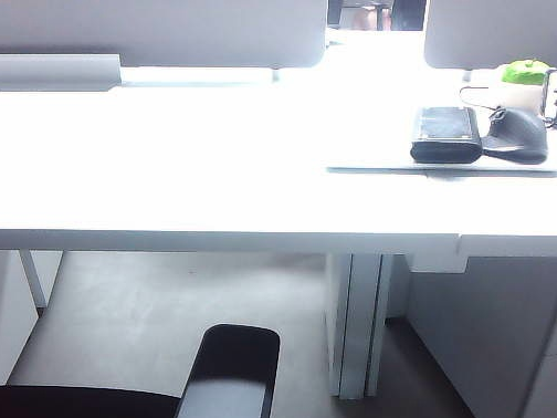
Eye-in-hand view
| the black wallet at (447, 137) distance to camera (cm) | 61.2 |
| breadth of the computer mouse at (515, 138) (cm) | 7.0 |
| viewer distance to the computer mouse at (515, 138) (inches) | 25.0 |
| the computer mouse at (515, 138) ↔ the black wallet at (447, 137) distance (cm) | 9.5 |
